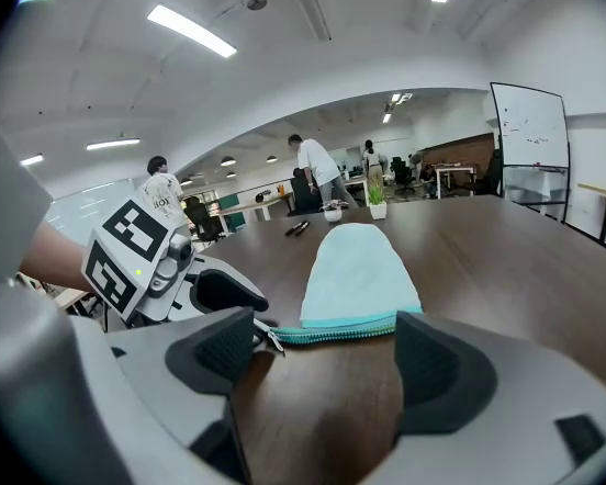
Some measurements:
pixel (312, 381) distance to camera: 13.1 cm
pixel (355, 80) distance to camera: 185.1 cm
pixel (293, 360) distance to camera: 15.7 cm
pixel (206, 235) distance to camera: 284.9 cm
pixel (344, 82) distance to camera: 192.1 cm
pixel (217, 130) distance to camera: 296.9 cm
